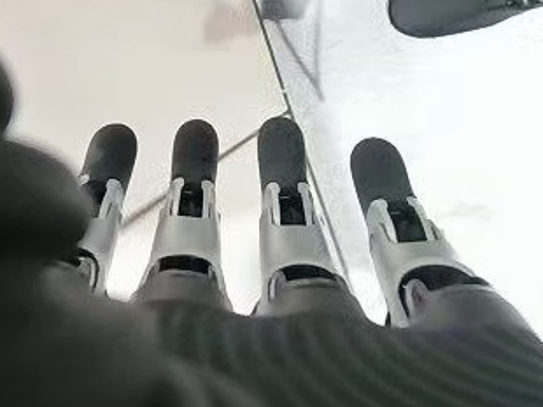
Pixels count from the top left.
Operator: What's the depth of point <491, 167> in this frame in millimetres? No need to be exact. Return JSON.
Robot: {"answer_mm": 567}
Operator: I'd like the distance from the camera to point <480, 28>. (Unit: millimetres) No need to be exact. Return JSON.
Robot: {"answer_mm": 519}
Operator: Determine the distance from point <480, 28> to point <473, 65>. (Unit: millimetres) No need to be exact. Return JSON.
Robot: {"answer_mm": 37}
Operator: Please tell me the depth of point <359, 120> as seen from the camera. (Unit: millimetres) No need to be exact. Return JSON.
Robot: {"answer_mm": 577}
Operator: How far from point <328, 111> is point <431, 67> in millimetres? No need to be exact. Return JSON.
Robot: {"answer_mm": 110}
